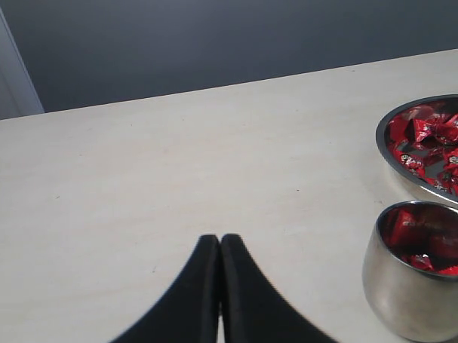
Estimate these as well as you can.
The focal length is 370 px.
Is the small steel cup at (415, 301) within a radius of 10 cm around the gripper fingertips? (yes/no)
no
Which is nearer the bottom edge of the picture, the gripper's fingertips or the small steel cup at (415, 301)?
the small steel cup at (415, 301)
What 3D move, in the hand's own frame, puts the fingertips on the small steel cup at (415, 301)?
right 13.0 cm, down 10.0 cm, forward 9.9 cm
